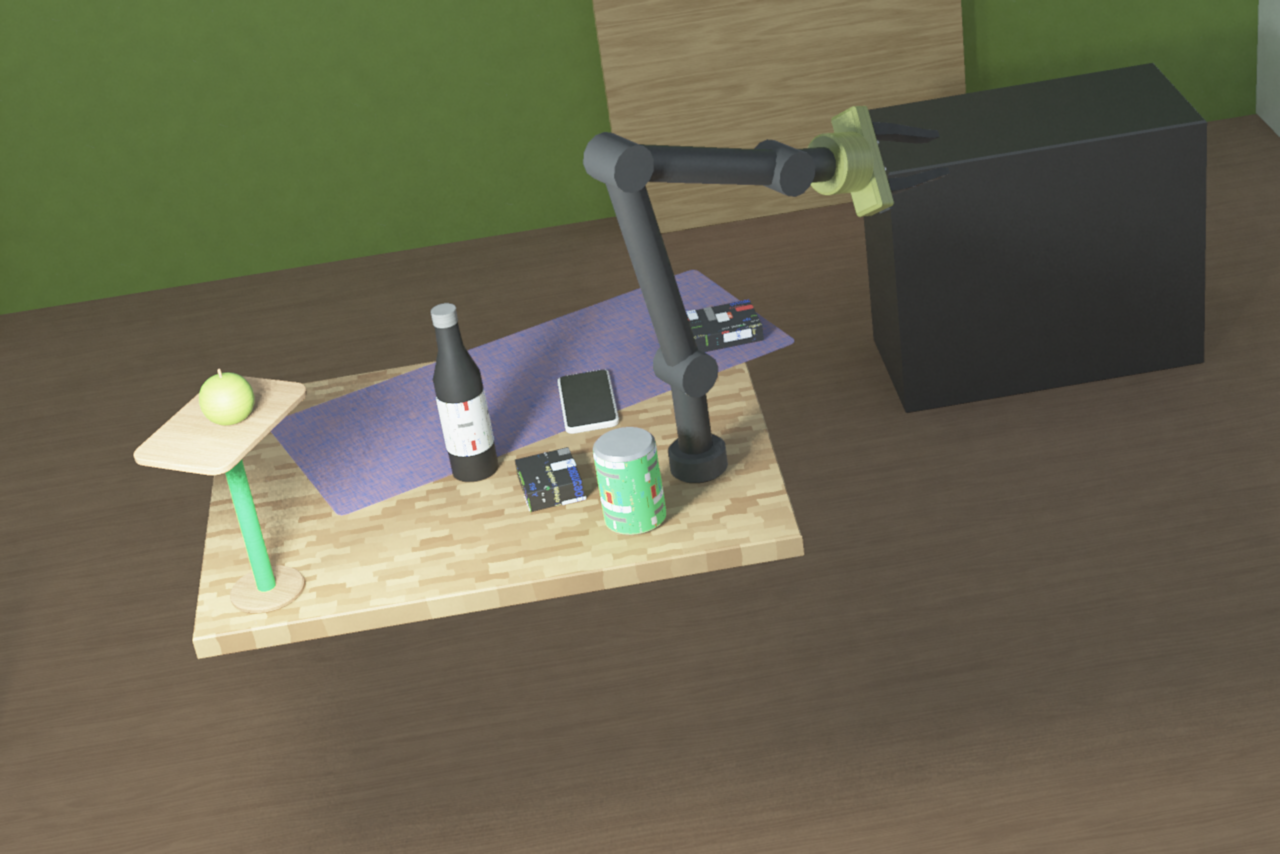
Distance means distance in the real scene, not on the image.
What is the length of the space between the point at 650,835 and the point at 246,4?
8.357 feet

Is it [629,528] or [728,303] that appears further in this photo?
[728,303]

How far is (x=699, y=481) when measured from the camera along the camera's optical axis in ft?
8.31

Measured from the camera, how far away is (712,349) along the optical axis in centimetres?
281.6

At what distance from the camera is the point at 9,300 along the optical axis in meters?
5.36

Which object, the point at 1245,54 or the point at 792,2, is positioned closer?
the point at 792,2

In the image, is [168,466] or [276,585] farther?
[276,585]

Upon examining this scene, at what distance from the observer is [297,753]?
3.68 metres

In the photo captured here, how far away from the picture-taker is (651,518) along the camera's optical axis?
245.3 centimetres

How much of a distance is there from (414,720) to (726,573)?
672 millimetres

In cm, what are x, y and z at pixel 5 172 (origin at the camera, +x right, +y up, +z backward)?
(-158.2, 63.4, -518.2)

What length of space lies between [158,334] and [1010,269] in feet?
7.09

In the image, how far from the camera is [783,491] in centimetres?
250.1

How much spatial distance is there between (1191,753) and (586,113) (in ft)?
8.25

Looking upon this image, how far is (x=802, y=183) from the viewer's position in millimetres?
2442

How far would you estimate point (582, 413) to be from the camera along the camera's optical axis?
270.4cm

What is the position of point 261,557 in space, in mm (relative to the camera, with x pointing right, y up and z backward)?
(-441, -152, -2424)
